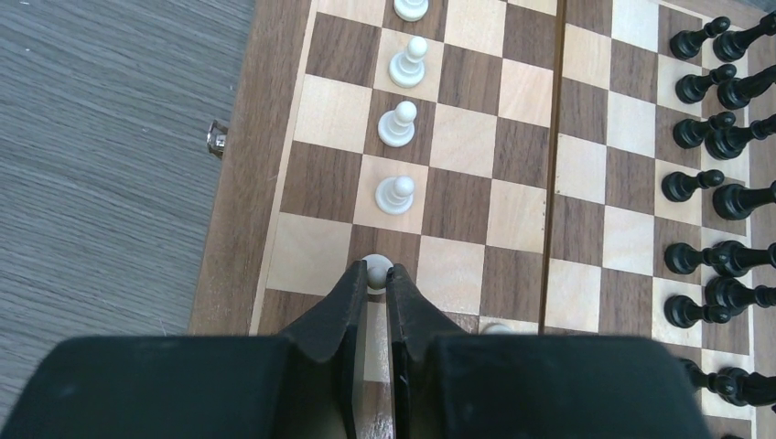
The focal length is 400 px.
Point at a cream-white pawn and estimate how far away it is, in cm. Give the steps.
Position in the image: (394, 197)
Edges: (375, 195), (413, 195)
Apparent size = 413 − 375 = 38 px
Physical size ≈ 1.6 cm
Depth = focal length × physical size ÷ apparent size = 400 × 1.6 ÷ 38 = 16.8 cm
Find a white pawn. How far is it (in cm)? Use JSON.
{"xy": [397, 121], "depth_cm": 15.6}
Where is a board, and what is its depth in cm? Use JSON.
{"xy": [612, 283], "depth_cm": 18.6}
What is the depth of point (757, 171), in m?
0.217
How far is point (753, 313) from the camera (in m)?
0.202
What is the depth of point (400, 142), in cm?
16.8
